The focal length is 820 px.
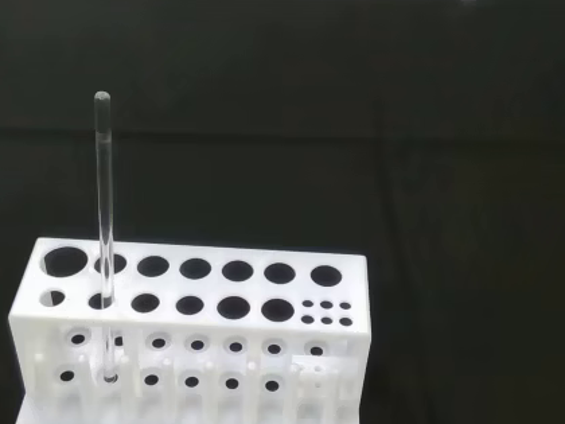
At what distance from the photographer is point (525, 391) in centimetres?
60.2

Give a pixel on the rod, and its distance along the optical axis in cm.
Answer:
(104, 195), 47.7 cm

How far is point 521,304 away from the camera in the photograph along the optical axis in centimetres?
66.2

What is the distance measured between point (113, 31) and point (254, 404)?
0.536 m

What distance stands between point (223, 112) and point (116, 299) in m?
0.341

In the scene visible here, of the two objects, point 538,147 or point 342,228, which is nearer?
point 342,228

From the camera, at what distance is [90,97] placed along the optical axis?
834 mm

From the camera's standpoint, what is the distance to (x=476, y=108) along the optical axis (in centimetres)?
85.6

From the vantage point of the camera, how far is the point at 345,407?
1.842 feet

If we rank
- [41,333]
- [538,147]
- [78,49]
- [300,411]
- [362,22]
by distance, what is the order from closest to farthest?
[41,333] < [300,411] < [538,147] < [78,49] < [362,22]

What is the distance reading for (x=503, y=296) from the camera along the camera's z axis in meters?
0.667

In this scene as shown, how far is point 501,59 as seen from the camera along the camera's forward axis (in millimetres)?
927

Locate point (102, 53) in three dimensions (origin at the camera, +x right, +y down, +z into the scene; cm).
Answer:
(-19.6, -17.4, 89.4)

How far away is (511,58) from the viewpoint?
3.052 feet

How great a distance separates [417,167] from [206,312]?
0.328 meters

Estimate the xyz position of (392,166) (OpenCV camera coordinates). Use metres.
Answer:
(0.104, -0.044, 0.779)

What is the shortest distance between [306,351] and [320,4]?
0.577 m

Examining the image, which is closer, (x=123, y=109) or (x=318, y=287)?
(x=318, y=287)
